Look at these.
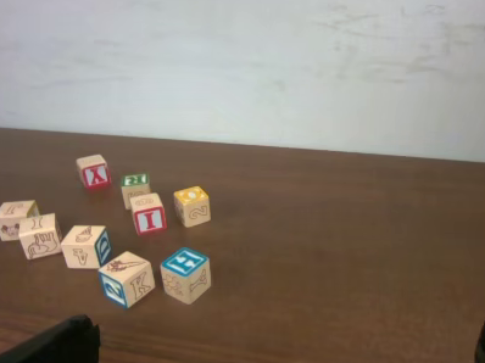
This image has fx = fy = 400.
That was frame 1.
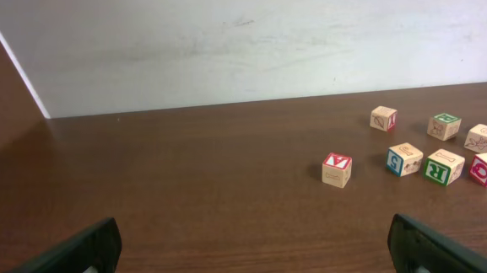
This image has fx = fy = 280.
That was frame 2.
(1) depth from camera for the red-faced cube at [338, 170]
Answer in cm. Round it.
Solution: 35 centimeters
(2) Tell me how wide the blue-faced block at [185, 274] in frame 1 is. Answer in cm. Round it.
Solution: 5 centimeters
